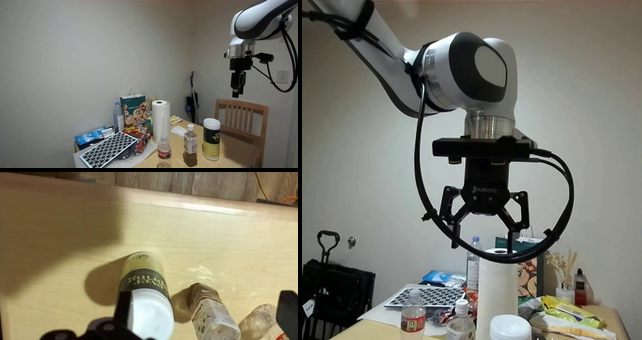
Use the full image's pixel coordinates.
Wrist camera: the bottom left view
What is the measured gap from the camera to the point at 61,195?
51.9 centimetres

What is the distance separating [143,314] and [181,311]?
0.854 ft

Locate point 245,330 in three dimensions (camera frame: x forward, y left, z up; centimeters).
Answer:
(60.9, -22.7, -17.2)

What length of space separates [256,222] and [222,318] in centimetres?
22.1

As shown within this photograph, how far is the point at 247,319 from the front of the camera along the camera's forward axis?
1.973 feet

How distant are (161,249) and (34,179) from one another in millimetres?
274

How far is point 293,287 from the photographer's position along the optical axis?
0.58 metres

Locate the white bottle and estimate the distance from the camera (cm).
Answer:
(150, 314), 34.7 cm

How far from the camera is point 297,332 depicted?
134 mm

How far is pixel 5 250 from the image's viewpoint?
548 mm

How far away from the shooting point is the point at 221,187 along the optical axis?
1.28 metres

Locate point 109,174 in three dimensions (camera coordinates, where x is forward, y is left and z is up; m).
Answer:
(1.257, 0.181, 0.368)

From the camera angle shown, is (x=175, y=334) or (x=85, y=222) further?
(x=175, y=334)

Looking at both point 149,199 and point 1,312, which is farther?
point 1,312

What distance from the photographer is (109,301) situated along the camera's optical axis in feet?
1.91

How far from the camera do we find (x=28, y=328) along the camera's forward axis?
0.59m

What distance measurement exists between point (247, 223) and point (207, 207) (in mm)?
87

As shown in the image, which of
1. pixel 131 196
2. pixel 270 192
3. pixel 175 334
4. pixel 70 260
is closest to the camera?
pixel 131 196
